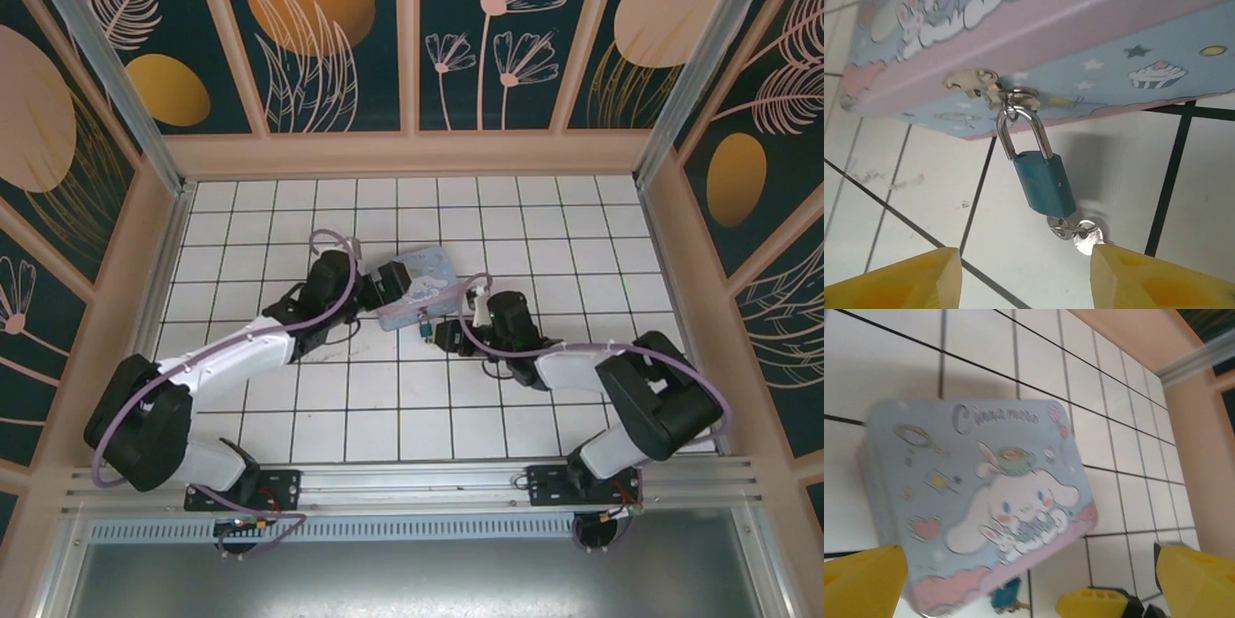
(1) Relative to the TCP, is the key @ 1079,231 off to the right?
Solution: Yes.
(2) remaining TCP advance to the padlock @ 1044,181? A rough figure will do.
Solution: 4 centimetres.
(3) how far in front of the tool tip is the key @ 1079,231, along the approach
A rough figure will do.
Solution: 4 centimetres.
